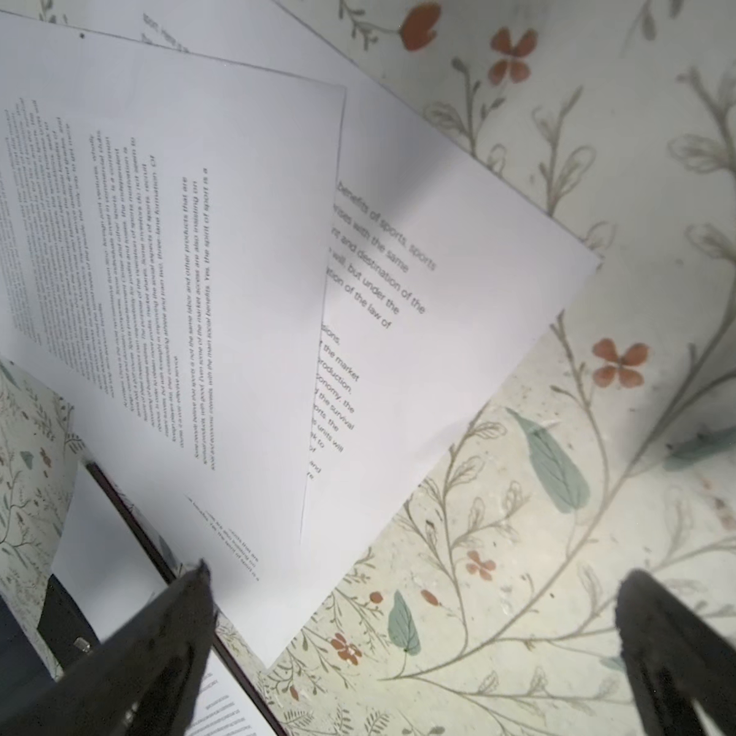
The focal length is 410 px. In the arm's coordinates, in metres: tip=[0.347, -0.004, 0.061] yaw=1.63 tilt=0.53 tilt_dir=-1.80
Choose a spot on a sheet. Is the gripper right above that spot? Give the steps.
Sheet: pixel (457, 272)
Where the gripper would land: (490, 475)
Error right in the picture ≈ -0.013 m
Error up in the picture ≈ 0.062 m
Picture right, in the arm's axes = (cos(yaw), sin(yaw)) = (cos(1.63), sin(1.63)) = (-0.059, 0.998)
Picture up, in the arm's axes = (-sin(yaw), cos(yaw)) = (-0.998, -0.059)
Move = error right * picture right + error up * picture up = -0.013 * (-0.059, 0.998) + 0.062 * (-0.998, -0.059) = (-0.061, -0.017) m
Target = tip + move = (0.347, -0.004) + (-0.061, -0.017) = (0.286, -0.021) m
Length of the move = sqrt((-0.061)^2 + (-0.017)^2) = 0.063 m
Lined up (within 0.02 m)? 0.063 >= 0.02, so no
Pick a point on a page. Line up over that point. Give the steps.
Page: pixel (149, 164)
Where the gripper would land: (490, 475)
Error right in the picture ≈ -0.154 m
Error up in the picture ≈ 0.095 m
Picture right, in the arm's axes = (cos(yaw), sin(yaw)) = (cos(1.63), sin(1.63)) = (-0.059, 0.998)
Picture up, in the arm's axes = (-sin(yaw), cos(yaw)) = (-0.998, -0.059)
Move = error right * picture right + error up * picture up = -0.154 * (-0.059, 0.998) + 0.095 * (-0.998, -0.059) = (-0.086, -0.159) m
Target = tip + move = (0.347, -0.004) + (-0.086, -0.159) = (0.261, -0.163) m
Length of the move = sqrt((-0.086)^2 + (-0.159)^2) = 0.181 m
Lined up before moving (within 0.02 m)? 0.181 >= 0.02, so no
